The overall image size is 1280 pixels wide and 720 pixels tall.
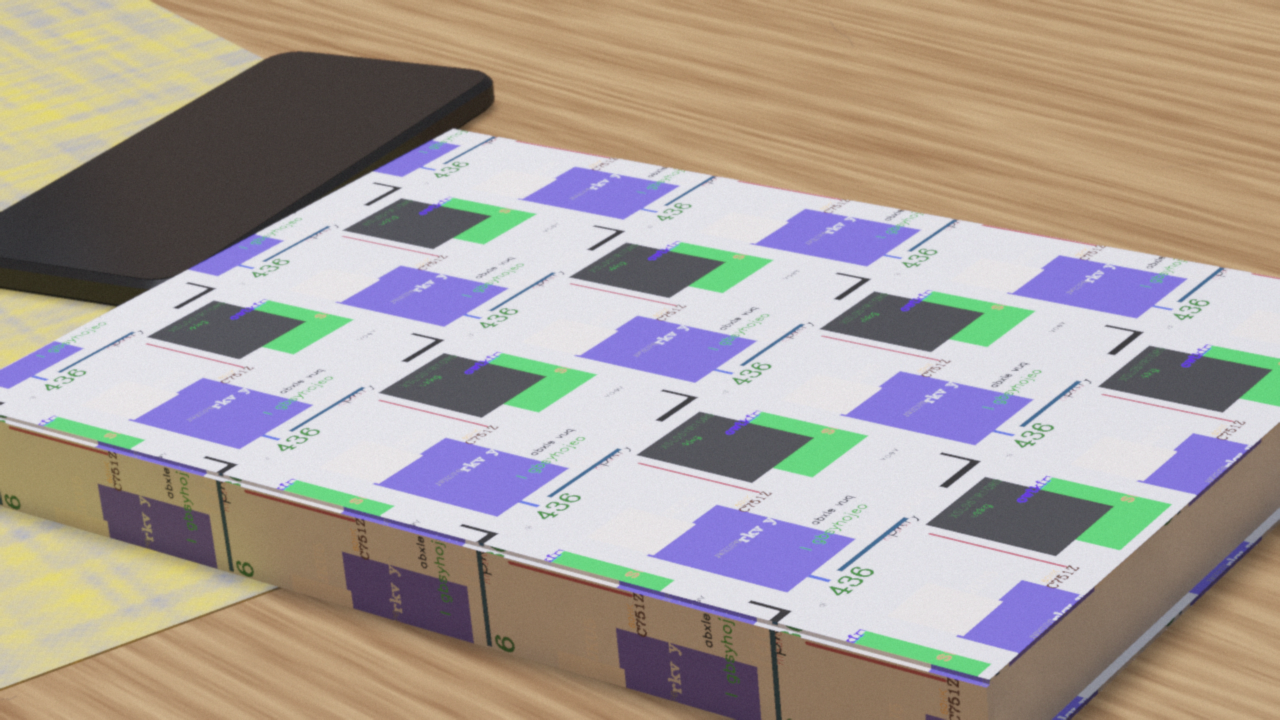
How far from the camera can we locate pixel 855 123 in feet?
2.79

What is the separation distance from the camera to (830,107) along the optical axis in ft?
2.83

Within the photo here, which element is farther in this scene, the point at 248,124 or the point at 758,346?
the point at 248,124

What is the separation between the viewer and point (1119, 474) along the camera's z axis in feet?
2.00

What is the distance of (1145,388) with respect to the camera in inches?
25.26

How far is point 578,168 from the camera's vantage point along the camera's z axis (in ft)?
2.54

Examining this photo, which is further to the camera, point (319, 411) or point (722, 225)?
point (722, 225)

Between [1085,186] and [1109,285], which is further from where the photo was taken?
[1085,186]

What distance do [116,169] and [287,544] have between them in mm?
228

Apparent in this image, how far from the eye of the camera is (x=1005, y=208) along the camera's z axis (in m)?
0.79

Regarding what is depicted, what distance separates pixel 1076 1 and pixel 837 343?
280mm

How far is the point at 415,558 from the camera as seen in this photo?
61.7 centimetres

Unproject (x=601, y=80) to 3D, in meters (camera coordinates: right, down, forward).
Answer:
(-0.010, -0.075, 0.896)

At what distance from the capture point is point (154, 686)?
0.61m

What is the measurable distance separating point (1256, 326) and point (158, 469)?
0.721 feet

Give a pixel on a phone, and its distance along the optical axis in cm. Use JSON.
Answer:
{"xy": [227, 170], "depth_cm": 83.2}

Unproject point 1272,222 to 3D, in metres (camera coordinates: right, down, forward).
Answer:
(0.146, -0.032, 0.768)

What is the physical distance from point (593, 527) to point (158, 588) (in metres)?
0.10
